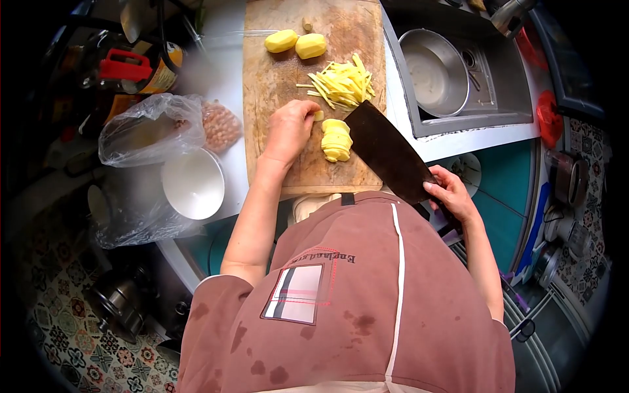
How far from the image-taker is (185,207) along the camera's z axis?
1.189 ft

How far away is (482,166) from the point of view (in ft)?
2.916

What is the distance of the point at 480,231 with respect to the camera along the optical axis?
265 mm

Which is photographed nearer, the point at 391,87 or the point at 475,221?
the point at 475,221

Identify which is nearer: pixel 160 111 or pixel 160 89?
pixel 160 111

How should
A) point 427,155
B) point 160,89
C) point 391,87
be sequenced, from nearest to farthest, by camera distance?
point 160,89 → point 391,87 → point 427,155

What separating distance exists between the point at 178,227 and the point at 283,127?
34.9 cm

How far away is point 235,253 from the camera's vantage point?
0.307 meters

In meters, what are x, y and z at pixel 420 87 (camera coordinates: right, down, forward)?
(0.371, -0.400, 0.512)

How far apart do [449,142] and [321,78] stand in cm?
34.4

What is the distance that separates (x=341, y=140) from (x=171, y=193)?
36.1cm

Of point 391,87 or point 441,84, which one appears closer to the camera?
point 391,87

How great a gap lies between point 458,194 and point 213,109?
50.2 centimetres

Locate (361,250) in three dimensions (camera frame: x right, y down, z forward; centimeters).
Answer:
(5.1, 4.3, 19.1)

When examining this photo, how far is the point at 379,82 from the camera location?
0.322m

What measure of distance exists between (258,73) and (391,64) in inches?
10.93

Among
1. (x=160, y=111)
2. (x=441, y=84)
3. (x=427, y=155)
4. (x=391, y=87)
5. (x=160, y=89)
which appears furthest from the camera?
(x=441, y=84)

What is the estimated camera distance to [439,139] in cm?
39.1

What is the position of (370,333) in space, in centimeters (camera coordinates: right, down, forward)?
(4.9, 10.1, 13.4)

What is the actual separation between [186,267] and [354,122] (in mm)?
608

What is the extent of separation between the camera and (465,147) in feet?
1.309

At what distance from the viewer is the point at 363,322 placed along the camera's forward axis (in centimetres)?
14.0

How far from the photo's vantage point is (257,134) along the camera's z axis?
0.362 m
